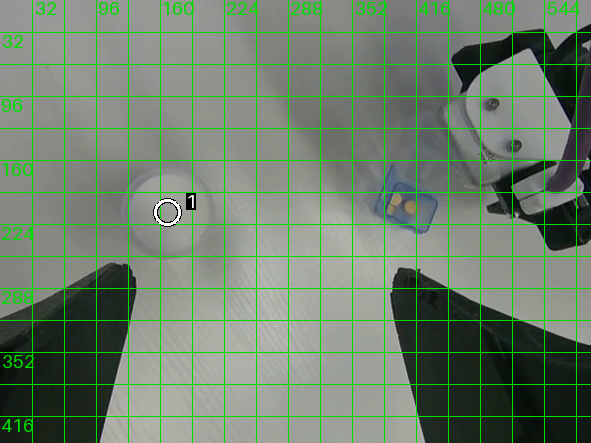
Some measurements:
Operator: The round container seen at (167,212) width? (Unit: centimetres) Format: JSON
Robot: {"answer_cm": 4.3}
